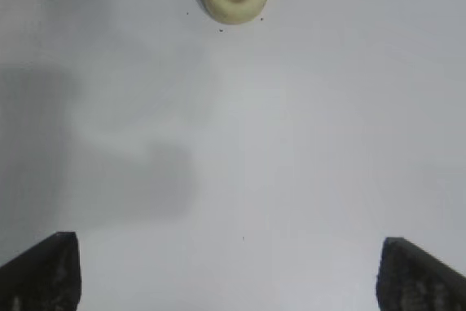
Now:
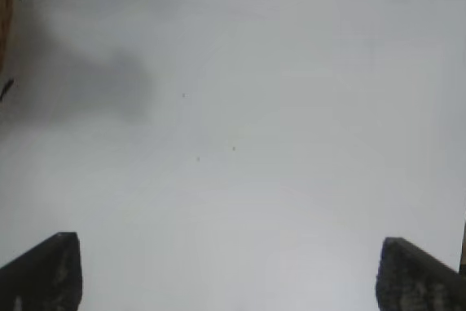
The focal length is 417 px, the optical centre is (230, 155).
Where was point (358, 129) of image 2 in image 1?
[398, 7]
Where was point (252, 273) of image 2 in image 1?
[279, 171]
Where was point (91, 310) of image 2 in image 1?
[86, 215]
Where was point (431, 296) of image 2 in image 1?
on the gripper
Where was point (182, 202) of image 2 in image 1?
[194, 91]
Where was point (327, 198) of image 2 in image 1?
[366, 85]
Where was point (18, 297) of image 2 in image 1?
on the gripper
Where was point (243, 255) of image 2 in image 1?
[268, 151]
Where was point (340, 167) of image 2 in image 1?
[380, 50]
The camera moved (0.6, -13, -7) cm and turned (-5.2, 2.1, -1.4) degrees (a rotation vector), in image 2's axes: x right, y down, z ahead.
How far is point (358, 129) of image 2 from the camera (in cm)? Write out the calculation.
In image 1: (398, 7)
Lens distortion: small
Corrected for the turn = (398, 7) rotated by (5.2, -2.1, 1.4) degrees = (390, -31)
Parallax in y = -31 - 129 = -160 px
Pixels from centre = -31 - 155 = -186 px
Depth = (focal length · move down - pixels from centre · move ahead) / parallax = (417 · (-13) - (-186) · (-7)) / (-160) = (-5421 - 1302) / (-160) = -6723 / (-160) = 42.0 cm
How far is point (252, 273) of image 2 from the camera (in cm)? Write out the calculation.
In image 1: (279, 171)
Lens distortion: small
Corrected for the turn = (279, 171) rotated by (5.2, -2.1, 1.4) degrees = (264, 134)
Parallax in y = 134 - 273 = -139 px
Pixels from centre = 134 - 155 = -21 px
Depth = (focal length · move down - pixels from centre · move ahead) / parallax = (417 · (-13) - (-21) · (-7)) / (-139) = (-5421 - 147) / (-139) = -5568 / (-139) = 40.1 cm
